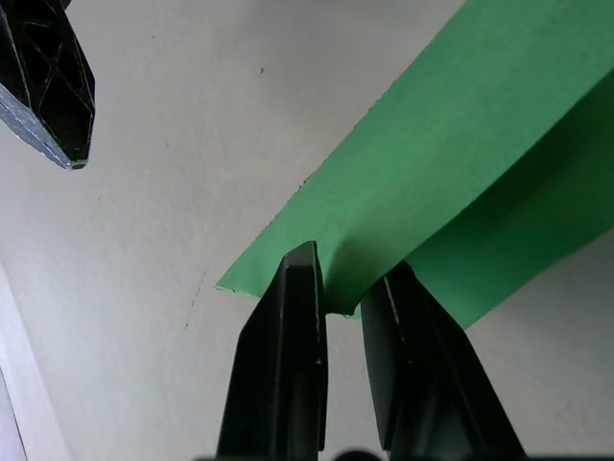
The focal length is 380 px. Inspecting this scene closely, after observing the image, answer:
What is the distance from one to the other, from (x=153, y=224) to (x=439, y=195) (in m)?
0.158

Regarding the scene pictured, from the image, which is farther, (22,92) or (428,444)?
(22,92)

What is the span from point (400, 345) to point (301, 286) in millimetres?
20

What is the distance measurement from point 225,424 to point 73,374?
0.209 m

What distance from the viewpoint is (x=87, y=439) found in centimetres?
20.3

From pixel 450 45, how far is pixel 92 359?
0.226 meters

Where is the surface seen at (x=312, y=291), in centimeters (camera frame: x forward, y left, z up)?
(6.9, -0.1, -1.1)

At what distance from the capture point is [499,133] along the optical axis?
0.071m

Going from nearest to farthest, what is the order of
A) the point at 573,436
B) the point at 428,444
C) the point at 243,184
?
the point at 428,444 → the point at 573,436 → the point at 243,184

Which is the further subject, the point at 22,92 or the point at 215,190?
the point at 215,190

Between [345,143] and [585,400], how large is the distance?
0.095m

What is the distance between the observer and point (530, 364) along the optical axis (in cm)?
9.0

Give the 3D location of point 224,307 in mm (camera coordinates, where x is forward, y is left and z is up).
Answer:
(162, 36, -34)

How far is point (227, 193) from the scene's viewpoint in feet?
0.548

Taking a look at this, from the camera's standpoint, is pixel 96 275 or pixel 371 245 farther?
pixel 96 275

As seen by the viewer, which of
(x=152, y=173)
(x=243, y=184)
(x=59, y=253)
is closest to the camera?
(x=243, y=184)

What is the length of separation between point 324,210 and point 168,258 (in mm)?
101

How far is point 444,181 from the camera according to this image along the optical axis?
75mm

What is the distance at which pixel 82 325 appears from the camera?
0.215 metres

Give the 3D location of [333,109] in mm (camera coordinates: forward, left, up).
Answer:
(137, -9, 43)

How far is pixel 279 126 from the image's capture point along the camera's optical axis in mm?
153

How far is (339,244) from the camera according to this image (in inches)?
3.32

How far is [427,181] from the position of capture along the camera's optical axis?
7.7cm
